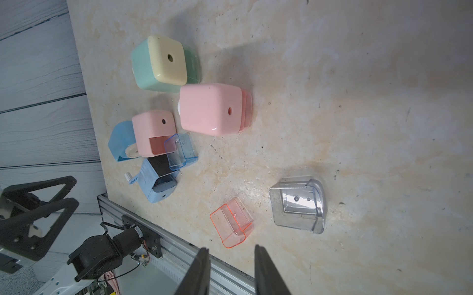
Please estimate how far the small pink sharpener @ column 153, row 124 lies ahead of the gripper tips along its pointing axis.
Approx. 22 centimeters
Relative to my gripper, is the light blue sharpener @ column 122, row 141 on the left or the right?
Left
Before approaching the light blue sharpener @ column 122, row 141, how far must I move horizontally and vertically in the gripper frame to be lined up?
24 centimeters to the left; 4 centimeters down
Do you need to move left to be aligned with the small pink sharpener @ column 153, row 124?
Yes
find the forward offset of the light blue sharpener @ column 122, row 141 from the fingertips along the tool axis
Approx. 27 centimeters
